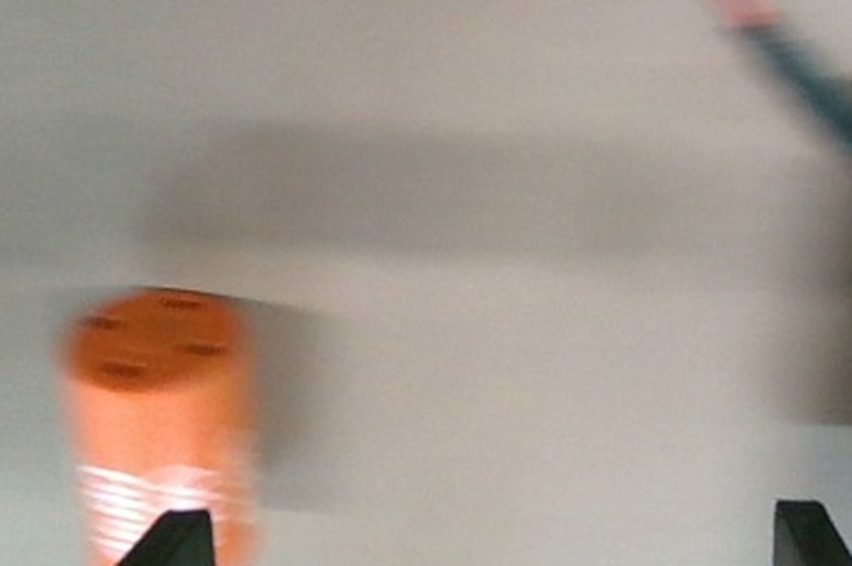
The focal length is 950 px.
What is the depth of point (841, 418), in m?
0.294
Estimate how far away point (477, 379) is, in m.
0.289
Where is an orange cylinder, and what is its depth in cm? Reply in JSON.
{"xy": [157, 372], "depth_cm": 24.6}
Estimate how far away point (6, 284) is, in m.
0.273
